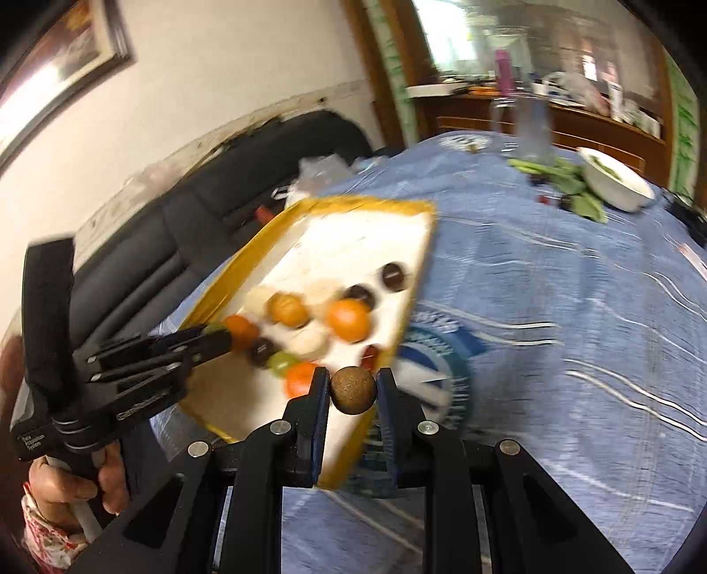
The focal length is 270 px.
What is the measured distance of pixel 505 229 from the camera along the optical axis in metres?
0.271

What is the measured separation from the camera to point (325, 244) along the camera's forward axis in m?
0.335

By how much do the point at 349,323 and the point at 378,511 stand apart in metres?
0.134

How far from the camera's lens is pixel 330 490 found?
14.1 centimetres

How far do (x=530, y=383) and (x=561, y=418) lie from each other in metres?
0.036

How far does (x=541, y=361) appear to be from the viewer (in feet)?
0.519

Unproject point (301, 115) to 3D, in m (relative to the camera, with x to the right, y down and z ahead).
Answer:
(-0.233, -0.927, 1.079)

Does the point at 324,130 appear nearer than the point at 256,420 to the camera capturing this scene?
No

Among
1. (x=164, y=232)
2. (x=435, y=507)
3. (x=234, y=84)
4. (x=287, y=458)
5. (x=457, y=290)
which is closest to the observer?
(x=435, y=507)

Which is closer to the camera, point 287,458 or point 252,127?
point 287,458

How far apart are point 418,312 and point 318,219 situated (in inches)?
8.14

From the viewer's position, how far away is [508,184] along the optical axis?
0.345 m

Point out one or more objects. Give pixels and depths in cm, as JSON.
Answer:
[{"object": "worktop", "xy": [553, 308], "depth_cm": 18.4}, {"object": "small brown round fruit", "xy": [352, 390], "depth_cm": 11.0}]

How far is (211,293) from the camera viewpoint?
252 mm

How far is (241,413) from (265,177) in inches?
40.48

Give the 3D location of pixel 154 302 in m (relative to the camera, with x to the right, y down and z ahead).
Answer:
(-0.705, -0.007, 0.801)

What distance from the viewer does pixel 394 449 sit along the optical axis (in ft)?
0.236

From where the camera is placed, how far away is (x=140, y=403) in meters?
0.095
